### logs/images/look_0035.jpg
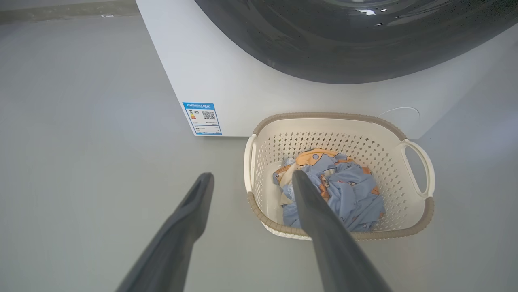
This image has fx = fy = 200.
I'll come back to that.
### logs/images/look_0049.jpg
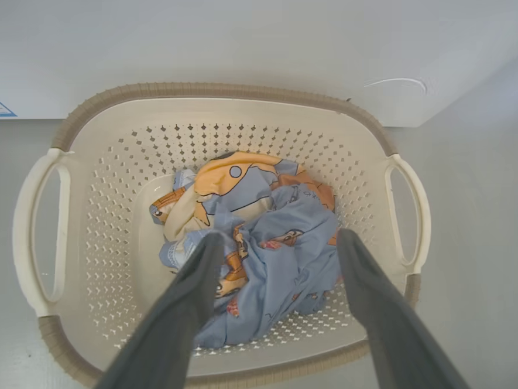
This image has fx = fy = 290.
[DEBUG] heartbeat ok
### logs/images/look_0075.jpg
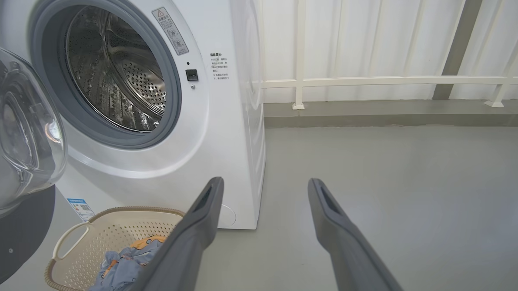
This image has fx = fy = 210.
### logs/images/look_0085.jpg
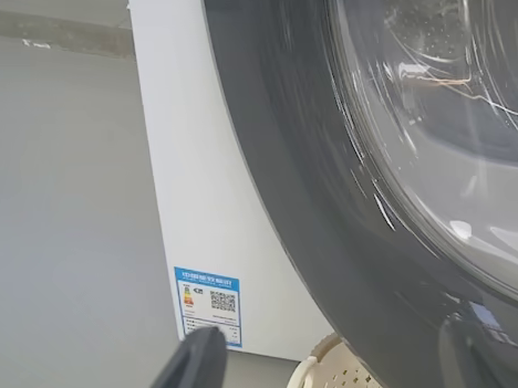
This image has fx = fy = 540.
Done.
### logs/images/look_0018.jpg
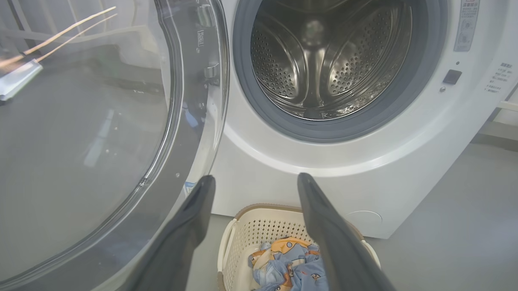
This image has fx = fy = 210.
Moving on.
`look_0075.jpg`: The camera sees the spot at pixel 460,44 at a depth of 108 centimeters.
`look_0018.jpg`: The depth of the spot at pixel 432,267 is 53 centimeters.
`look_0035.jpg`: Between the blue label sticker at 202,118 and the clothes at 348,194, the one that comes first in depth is the clothes.
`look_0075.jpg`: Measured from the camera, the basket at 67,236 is 47 centimeters away.
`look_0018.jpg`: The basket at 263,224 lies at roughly 50 centimeters from the camera.
